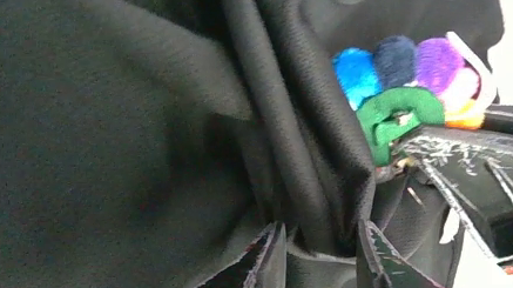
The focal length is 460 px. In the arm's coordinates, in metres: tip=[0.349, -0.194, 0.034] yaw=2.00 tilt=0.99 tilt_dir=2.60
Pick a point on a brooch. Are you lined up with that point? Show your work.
Brooch: pixel (412, 89)
Spot straight below the gripper: (316, 229)
Gap right in the image ≈ 0.048 m
Gap up in the image ≈ 0.038 m
Image right, in the arm's axes = (cos(yaw), sin(yaw)) = (cos(2.00), sin(2.00)) = (-0.416, 0.909)
Image up, in the arm's axes = (-sin(yaw), cos(yaw)) = (-0.909, -0.416)
Move = gap right × image right + gap up × image up = 0.048 × (-0.416, 0.909) + 0.038 × (-0.909, -0.416) = (-0.055, 0.028) m
Goal = tip + move = (0.349, -0.194) + (-0.055, 0.028) = (0.294, -0.166) m
Length of the move = √((-0.055)² + 0.028²) = 0.062 m
Lined up (within 0.02 m)? 0.062 ≥ 0.02, so no
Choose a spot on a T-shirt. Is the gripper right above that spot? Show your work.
T-shirt: pixel (107, 125)
Spot straight below the gripper: (316, 229)
Gap right in the image ≈ -0.053 m
Gap up in the image ≈ 0.044 m
Image right, in the arm's axes = (cos(yaw), sin(yaw)) = (cos(2.00), sin(2.00)) = (-0.416, 0.909)
Image up, in the arm's axes = (-sin(yaw), cos(yaw)) = (-0.909, -0.416)
Move = gap right × image right + gap up × image up = -0.053 × (-0.416, 0.909) + 0.044 × (-0.909, -0.416) = (-0.018, -0.066) m
Goal = tip + move = (0.349, -0.194) + (-0.018, -0.066) = (0.331, -0.260) m
Length of the move = √((-0.018)² + (-0.066)²) = 0.068 m
Lined up (within 0.02 m)? 0.068 ≥ 0.02, so no
